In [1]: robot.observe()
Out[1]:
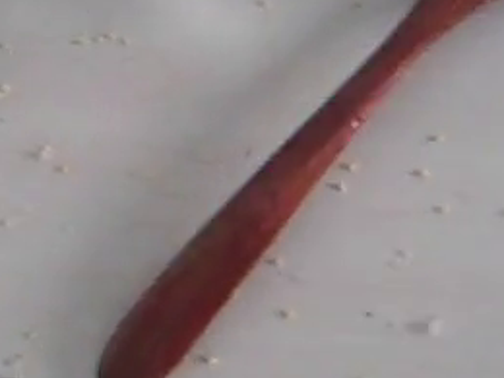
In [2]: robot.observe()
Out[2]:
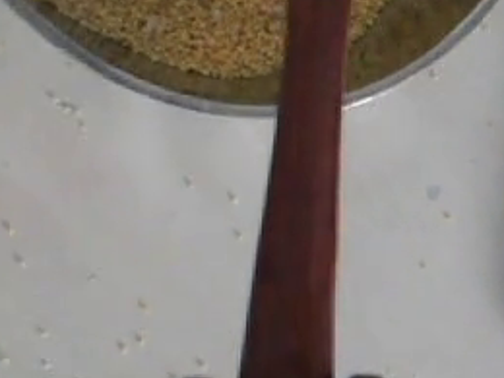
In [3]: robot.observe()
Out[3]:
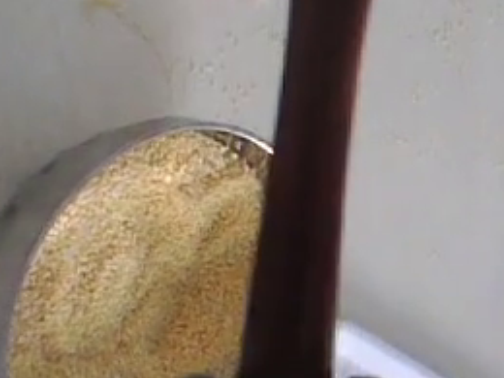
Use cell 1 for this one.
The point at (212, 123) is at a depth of 217 mm.
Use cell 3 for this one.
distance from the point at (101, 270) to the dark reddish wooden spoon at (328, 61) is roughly 228 mm
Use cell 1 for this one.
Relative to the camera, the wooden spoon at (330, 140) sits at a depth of 204 mm.
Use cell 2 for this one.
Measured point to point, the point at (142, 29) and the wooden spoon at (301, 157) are 118 mm apart.
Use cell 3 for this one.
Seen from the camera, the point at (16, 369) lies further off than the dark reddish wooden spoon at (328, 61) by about 199 mm.
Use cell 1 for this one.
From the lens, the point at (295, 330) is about 200 mm away.
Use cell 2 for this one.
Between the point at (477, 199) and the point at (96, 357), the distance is 124 mm.
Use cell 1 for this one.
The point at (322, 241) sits 205 mm from the camera.
